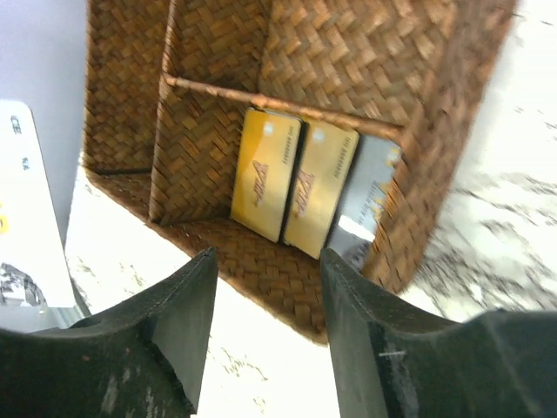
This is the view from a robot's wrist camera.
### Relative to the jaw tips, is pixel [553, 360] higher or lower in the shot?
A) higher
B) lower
B) lower

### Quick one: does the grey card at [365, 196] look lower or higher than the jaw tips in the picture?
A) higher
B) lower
A) higher

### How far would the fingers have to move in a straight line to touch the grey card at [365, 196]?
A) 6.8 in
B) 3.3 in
B) 3.3 in

